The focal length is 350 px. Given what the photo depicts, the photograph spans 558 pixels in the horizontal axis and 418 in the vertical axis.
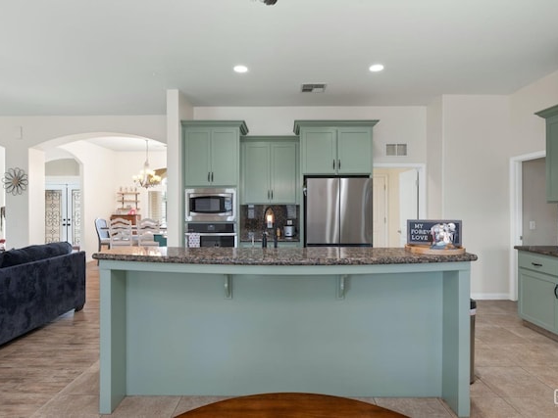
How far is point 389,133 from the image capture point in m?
5.22

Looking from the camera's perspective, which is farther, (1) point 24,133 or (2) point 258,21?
(1) point 24,133

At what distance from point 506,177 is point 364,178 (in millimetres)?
1980

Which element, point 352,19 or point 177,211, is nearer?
point 352,19

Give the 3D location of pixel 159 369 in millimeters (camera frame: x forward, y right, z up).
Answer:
(2411, -823, -1106)

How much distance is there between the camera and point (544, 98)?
4122 mm

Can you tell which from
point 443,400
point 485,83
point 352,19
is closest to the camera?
point 443,400

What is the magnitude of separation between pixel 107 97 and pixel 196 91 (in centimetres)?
127

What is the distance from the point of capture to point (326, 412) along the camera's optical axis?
1261mm

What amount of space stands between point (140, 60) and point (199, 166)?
145 cm

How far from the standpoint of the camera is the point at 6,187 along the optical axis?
5642 millimetres

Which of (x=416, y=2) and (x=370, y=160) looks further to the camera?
(x=370, y=160)

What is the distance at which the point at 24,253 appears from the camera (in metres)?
3.57

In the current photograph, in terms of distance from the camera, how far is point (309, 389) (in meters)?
2.39

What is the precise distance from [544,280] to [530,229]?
5.17ft

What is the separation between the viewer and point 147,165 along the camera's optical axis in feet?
25.3

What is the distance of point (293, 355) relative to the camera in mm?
2389

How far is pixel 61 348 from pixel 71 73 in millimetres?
2923

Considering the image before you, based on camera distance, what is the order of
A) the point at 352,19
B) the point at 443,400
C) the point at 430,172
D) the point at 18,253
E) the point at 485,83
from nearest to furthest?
the point at 443,400 < the point at 352,19 < the point at 18,253 < the point at 485,83 < the point at 430,172

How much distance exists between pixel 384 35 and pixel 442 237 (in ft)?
6.39

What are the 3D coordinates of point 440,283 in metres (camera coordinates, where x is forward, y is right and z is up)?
(2.36, 1.09, -0.50)

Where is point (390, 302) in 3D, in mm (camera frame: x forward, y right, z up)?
(2362, 753, -634)

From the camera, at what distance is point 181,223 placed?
4600mm
